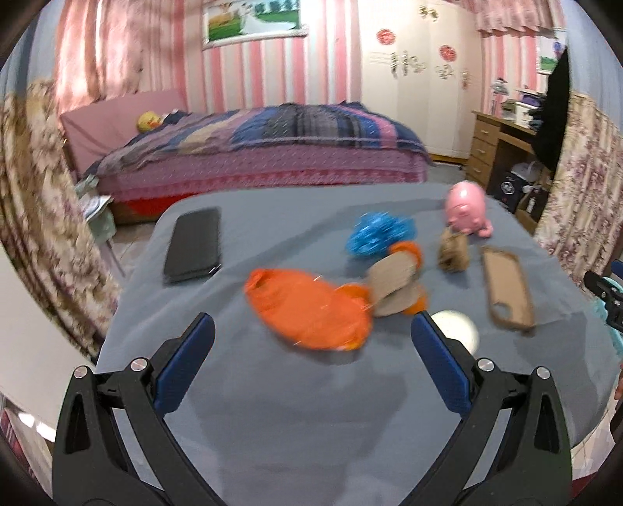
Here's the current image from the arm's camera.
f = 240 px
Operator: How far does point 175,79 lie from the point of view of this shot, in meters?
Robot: 2.235m.
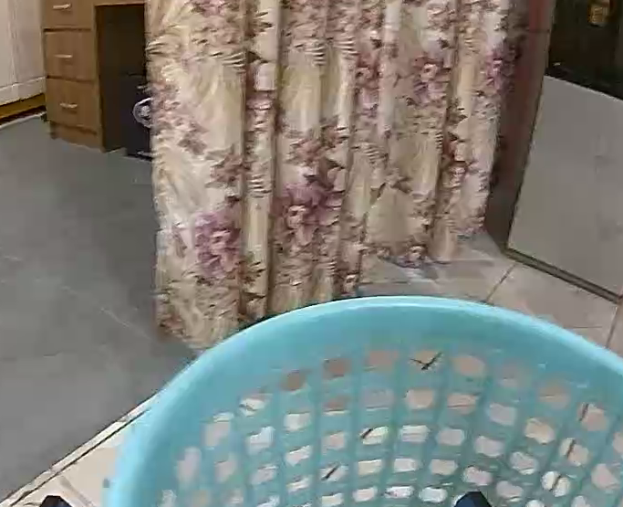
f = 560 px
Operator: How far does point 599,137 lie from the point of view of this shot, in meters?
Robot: 1.212m.
